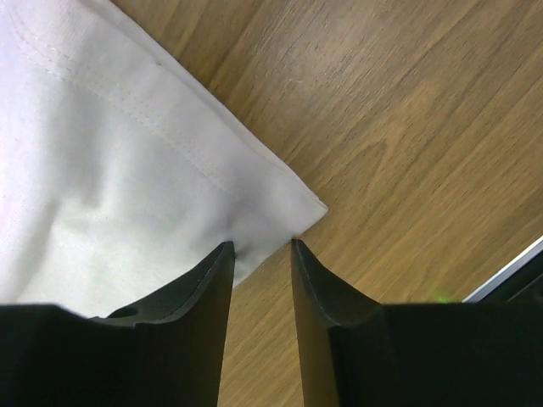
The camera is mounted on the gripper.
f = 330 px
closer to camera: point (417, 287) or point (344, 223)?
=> Point (344, 223).
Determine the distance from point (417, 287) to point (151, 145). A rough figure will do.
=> 16 cm.
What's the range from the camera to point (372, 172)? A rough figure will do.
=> 14 cm.
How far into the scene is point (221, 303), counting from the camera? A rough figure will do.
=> 11 cm.
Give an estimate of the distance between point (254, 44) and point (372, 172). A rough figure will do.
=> 7 cm.
